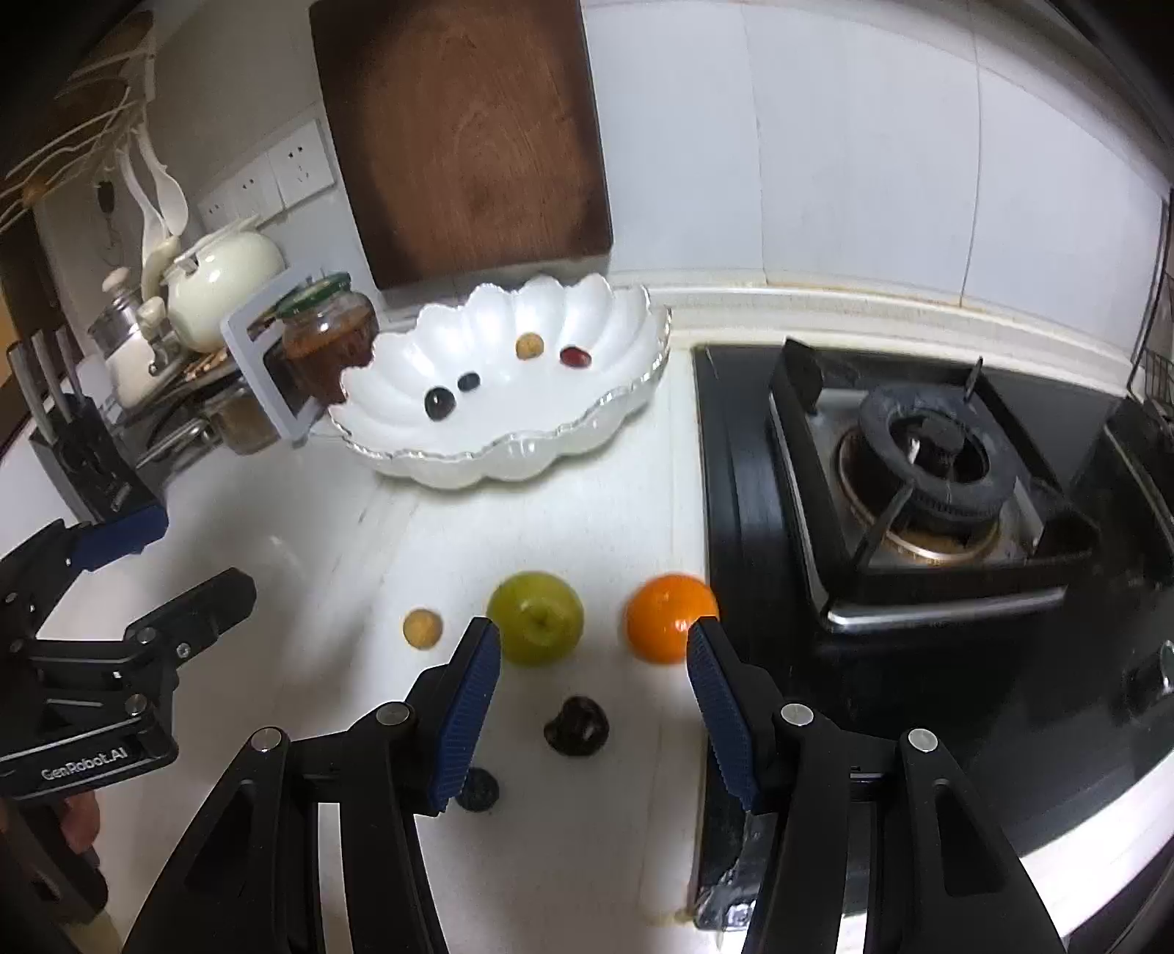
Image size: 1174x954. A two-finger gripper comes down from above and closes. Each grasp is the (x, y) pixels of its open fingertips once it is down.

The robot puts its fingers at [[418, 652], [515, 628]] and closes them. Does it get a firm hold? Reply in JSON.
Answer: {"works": false, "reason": "finger_hits_object"}

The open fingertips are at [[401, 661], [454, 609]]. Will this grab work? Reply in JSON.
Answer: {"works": true}

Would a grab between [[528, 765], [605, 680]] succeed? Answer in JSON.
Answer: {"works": true}

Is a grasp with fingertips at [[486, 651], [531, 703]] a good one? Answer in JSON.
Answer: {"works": false, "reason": "misses"}

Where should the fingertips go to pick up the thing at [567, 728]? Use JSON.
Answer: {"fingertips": [[536, 764], [625, 704]]}

